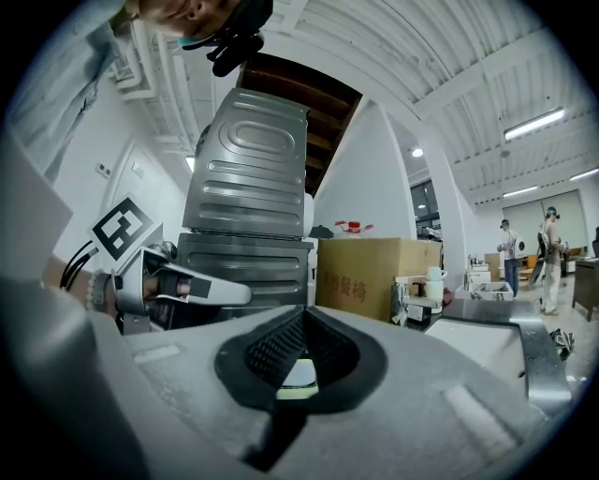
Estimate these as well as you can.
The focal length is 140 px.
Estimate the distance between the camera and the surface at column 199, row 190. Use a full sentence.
Seen from the camera, the surface at column 199, row 190 lies at a depth of 459 millimetres.

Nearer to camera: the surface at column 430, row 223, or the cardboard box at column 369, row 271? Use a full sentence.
Of the two, the surface at column 430, row 223 and the cardboard box at column 369, row 271, the one nearest the camera is the cardboard box at column 369, row 271.

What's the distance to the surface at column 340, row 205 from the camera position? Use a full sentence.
In this image, the depth of the surface at column 340, row 205 is roughly 1647 millimetres.

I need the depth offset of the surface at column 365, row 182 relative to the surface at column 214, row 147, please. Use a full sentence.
Relative to the surface at column 214, row 147, the surface at column 365, row 182 is further back by 830 millimetres.

